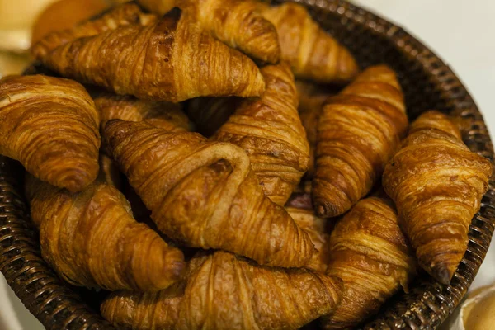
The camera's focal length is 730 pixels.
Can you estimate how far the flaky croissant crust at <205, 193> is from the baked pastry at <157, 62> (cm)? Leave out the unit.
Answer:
9.5
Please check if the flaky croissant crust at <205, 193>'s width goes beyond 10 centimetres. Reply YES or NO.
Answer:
NO
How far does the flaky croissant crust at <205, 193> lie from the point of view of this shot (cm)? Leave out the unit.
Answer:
39.0
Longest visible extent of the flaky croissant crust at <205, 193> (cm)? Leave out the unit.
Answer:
13.3
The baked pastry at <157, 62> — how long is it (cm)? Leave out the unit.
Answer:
13.2
